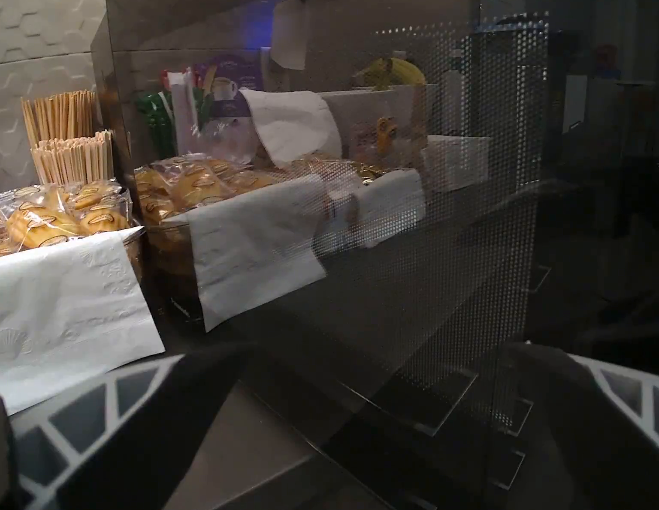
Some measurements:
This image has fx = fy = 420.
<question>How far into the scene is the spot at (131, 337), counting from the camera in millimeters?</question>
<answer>359 mm</answer>
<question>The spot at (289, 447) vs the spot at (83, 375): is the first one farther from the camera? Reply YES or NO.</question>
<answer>NO</answer>
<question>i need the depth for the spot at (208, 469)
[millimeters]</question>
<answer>261 mm</answer>
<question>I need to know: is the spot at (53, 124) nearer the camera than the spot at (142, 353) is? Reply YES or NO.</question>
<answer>NO</answer>
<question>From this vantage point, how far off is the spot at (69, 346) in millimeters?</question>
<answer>338 mm</answer>
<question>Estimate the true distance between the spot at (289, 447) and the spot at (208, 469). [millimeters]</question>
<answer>53 mm</answer>
